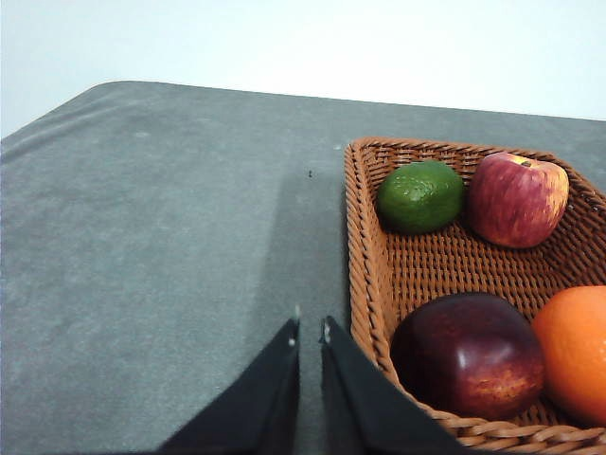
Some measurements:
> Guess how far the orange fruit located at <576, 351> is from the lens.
201 millimetres
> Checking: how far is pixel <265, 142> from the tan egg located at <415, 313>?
I'd need a view that shows the tan egg, and this one doesn't.
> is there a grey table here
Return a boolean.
True
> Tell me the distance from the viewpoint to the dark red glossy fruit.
188 millimetres
